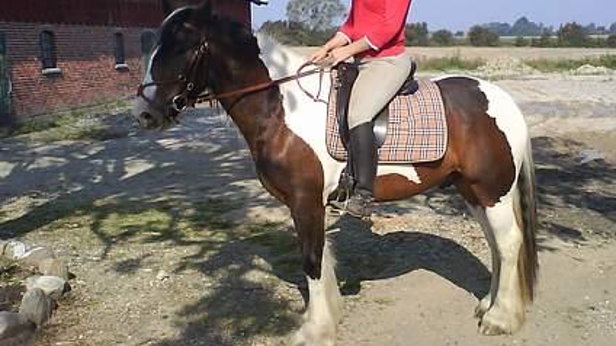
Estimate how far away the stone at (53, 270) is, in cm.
535.5
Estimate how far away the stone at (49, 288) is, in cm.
501.2
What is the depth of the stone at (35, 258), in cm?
561.7
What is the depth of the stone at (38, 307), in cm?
456.6
